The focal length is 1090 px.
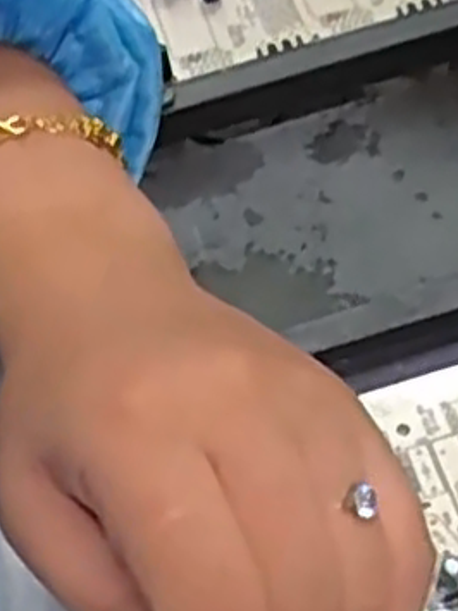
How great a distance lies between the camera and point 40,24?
10.87 inches

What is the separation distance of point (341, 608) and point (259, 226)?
26.6 cm

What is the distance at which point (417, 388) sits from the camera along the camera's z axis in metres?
0.28

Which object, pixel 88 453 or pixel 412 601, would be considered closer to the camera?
pixel 88 453

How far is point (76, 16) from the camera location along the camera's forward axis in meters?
0.28

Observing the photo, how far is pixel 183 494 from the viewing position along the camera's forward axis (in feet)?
0.59

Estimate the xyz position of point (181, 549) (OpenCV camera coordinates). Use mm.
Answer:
(-8, 39, 174)

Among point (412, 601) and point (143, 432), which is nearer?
point (143, 432)

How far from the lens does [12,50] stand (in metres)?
0.28

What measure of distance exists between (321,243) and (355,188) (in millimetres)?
30

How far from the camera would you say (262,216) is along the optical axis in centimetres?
44.5

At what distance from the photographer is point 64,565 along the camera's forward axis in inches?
7.84

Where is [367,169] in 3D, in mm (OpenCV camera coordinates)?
(57, -56, 450)

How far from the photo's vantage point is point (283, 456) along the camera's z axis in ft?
0.64

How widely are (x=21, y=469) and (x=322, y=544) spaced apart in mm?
57

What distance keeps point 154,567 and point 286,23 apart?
22.0 centimetres

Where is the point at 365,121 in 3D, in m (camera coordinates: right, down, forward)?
(0.057, -0.077, 0.458)

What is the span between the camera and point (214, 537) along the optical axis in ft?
0.58

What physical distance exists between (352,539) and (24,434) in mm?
62
